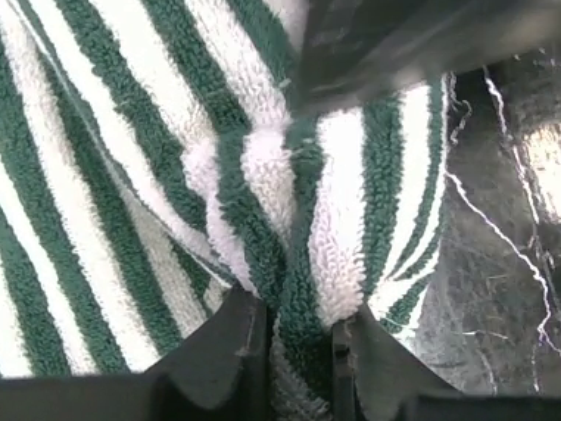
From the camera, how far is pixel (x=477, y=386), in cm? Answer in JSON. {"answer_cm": 19}
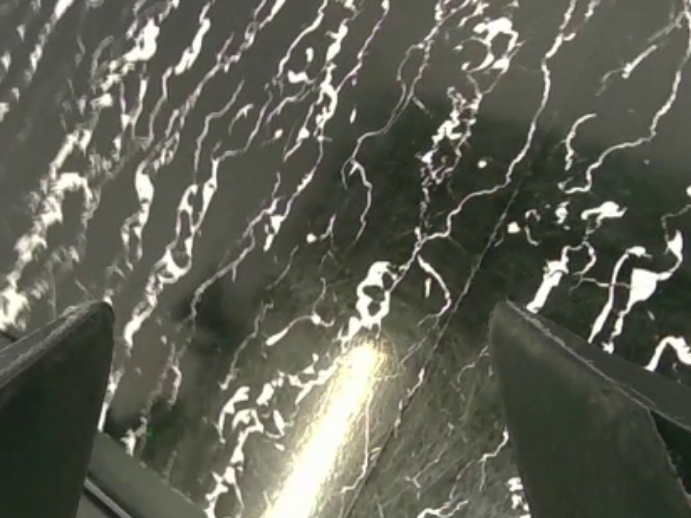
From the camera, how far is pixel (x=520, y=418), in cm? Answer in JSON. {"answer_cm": 13}
